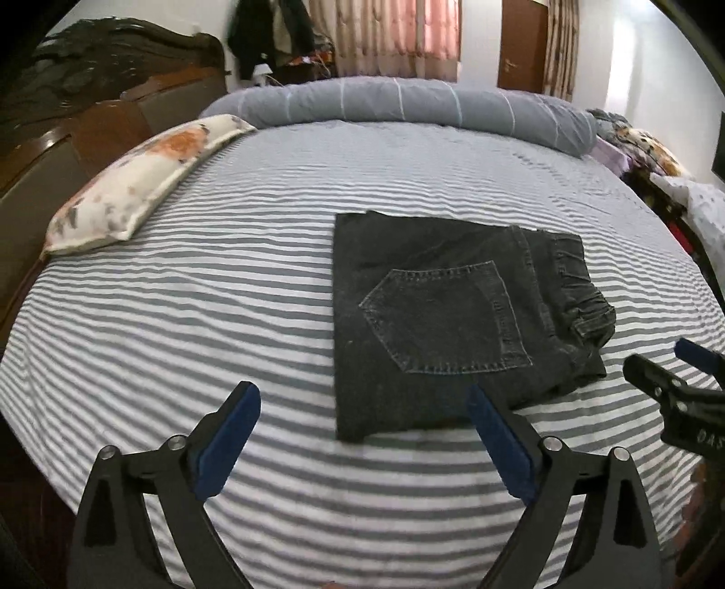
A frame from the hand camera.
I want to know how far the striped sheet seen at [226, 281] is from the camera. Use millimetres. 287
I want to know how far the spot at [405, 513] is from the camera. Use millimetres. 149
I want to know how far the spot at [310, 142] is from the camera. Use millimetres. 606
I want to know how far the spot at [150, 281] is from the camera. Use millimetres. 291
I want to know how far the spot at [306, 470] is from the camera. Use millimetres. 169
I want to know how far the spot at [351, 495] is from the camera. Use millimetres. 158
